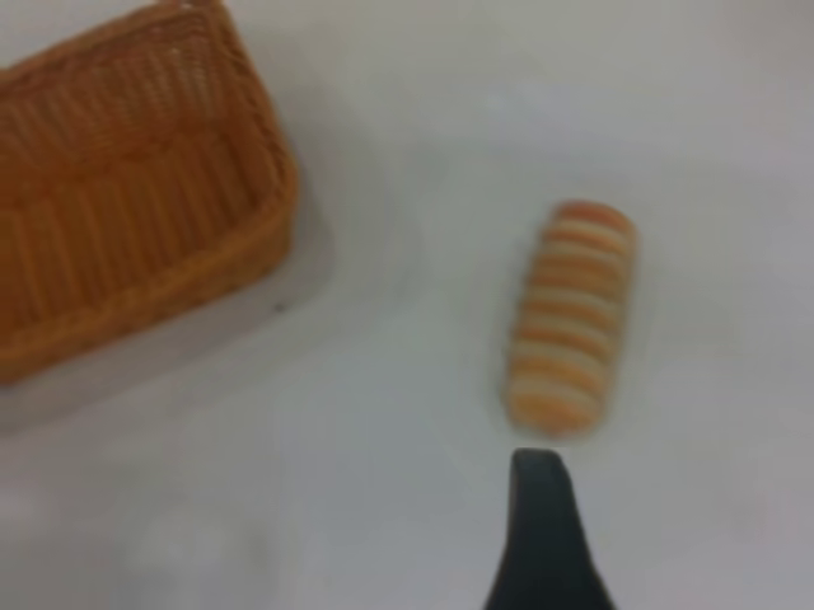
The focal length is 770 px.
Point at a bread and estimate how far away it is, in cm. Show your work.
Pixel: (572, 318)
Endpoints: (548, 435), (592, 203)
Size in pixels = sqrt((592 - 548)^2 + (435 - 203)^2) = 236 px
Actual size ≈ 14.0 cm
Depth = focal length * actual size / size in pixels = 770 * 14.0 / 236 = 45.7 cm
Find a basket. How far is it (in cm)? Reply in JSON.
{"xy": [129, 191], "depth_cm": 55.3}
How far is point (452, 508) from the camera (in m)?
0.444
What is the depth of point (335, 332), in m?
0.503
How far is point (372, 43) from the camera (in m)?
0.607
